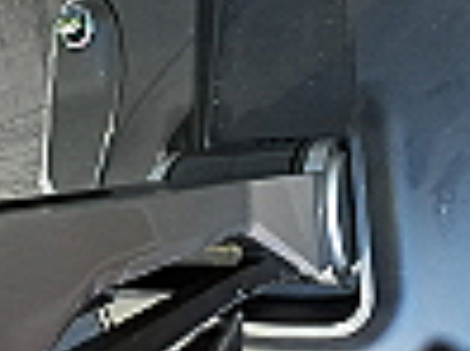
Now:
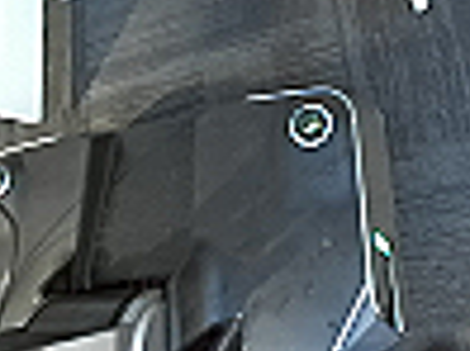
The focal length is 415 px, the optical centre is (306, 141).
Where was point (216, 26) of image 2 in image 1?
out of view
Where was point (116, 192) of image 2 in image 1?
[231, 38]
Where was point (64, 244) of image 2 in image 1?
[176, 96]
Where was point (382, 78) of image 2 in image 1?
out of view
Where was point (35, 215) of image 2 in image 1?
[132, 65]
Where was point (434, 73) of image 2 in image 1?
out of view
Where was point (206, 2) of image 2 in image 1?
out of view
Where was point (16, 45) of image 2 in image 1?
out of view
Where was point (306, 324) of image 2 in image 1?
out of view
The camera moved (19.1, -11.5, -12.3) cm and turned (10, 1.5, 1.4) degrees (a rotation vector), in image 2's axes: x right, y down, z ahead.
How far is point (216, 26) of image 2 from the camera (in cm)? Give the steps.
Match in image 1: out of view, so can't triangulate
Depth ≈ 93.7 cm
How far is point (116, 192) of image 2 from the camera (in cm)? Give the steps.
Match in image 1: (231, 38)
Lens distortion: small
Corrected for the turn = (231, 38) rotated by (-10, -1.5, -1.4) degrees = (220, 114)
Disparity in x = 220 - 116 = 104 px
Pixels from centre = 220 - 306 = -86 px
Depth = (focal length · move right - pixels from centre · move ahead) / disparity = (415 · 19.1 - (-86) · (-12.3)) / 104 = (7926.5 - 1057.8) / 104 = 6868.7 / 104 = 66.0 cm
